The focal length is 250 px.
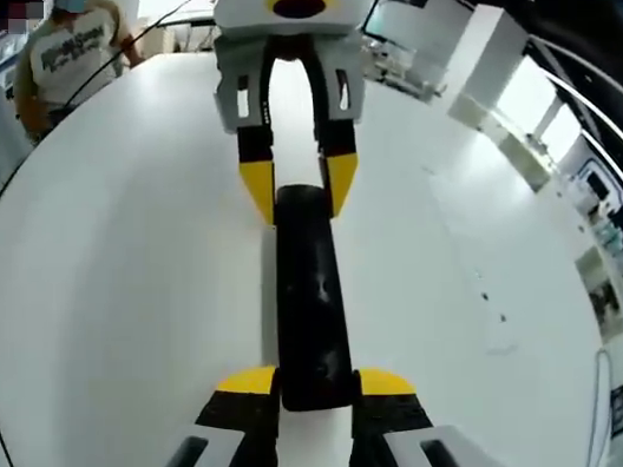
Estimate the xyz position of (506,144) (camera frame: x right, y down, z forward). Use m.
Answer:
(2.276, -1.090, 2.127)

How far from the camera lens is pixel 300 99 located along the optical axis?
374 millimetres

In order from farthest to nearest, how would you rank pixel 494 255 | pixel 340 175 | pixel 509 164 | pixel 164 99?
pixel 509 164
pixel 164 99
pixel 494 255
pixel 340 175

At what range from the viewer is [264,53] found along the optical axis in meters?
0.117

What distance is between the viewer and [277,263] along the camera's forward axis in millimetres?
151

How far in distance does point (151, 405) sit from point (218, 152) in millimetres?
226

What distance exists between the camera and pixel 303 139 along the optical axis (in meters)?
0.286

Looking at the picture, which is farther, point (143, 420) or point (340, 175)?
point (340, 175)

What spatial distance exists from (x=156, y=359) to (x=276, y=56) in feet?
0.652

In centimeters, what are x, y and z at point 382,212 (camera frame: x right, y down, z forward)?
(7.0, -2.1, 23.7)

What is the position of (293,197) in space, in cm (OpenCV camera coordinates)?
(-1.3, -2.6, 17.8)

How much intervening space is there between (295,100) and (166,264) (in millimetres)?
331

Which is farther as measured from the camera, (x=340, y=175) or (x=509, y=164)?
(x=509, y=164)

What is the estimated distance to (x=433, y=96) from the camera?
2665 mm

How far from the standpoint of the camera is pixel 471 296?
0.657 feet

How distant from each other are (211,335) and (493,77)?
13.588 ft

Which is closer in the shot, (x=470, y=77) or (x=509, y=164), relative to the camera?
(x=509, y=164)

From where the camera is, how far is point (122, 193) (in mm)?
171

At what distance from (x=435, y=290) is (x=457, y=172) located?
0.274 metres

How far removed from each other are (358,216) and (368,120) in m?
0.248

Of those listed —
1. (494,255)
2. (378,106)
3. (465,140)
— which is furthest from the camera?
(465,140)

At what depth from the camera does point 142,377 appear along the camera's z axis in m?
0.099

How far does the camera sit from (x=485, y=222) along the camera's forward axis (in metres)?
0.296
